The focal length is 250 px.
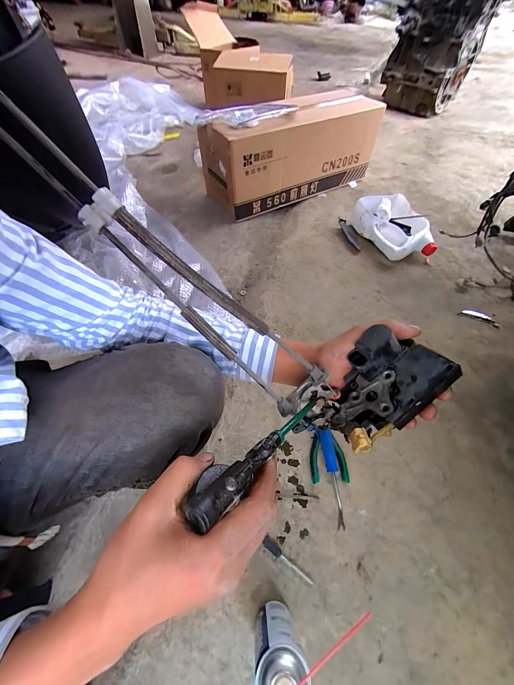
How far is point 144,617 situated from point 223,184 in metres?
1.166

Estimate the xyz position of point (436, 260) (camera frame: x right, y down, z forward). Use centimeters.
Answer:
(66.6, -30.4, 93.0)

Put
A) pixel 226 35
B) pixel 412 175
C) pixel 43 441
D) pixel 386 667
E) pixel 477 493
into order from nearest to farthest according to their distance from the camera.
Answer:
pixel 43 441 < pixel 386 667 < pixel 477 493 < pixel 412 175 < pixel 226 35

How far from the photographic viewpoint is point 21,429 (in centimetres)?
21.1

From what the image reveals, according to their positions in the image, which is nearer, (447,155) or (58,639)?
(58,639)

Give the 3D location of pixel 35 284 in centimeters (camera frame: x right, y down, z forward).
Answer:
(-18.7, -4.9, 21.8)

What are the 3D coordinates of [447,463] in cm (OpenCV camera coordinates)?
(41.7, 26.3, 54.8)

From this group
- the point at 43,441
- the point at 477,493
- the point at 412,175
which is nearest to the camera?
the point at 43,441

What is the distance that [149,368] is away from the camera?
227 mm

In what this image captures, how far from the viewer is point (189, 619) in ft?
1.395

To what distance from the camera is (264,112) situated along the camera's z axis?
34.57 inches

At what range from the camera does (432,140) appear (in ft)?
5.221

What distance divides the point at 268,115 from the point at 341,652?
1.374 meters

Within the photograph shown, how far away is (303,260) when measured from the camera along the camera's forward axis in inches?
36.74

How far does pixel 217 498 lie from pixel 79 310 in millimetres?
219

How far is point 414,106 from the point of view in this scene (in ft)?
5.808

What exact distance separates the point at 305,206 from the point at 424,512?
44.82 inches

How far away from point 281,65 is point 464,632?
1973 millimetres

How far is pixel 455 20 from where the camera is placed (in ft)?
4.577

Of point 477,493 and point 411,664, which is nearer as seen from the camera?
point 411,664

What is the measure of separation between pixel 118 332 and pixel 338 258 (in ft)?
2.792

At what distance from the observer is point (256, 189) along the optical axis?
39.00 inches

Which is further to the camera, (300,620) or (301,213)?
(301,213)
